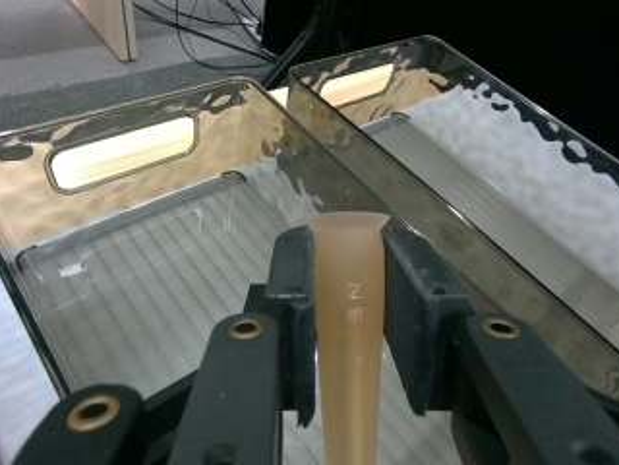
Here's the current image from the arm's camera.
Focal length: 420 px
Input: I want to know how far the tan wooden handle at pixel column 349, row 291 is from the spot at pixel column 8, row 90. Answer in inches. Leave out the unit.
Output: 64.3
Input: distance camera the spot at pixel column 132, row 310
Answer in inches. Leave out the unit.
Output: 8.8
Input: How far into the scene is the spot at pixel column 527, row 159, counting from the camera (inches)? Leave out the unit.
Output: 12.7
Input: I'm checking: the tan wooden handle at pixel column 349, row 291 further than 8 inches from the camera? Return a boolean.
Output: false
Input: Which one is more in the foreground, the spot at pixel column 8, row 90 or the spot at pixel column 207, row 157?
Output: spot at pixel column 207, row 157
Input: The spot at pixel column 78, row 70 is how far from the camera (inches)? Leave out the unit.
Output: 57.4
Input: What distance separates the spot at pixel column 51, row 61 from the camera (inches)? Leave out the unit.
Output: 57.4
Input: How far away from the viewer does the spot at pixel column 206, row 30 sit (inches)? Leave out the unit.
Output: 69.6
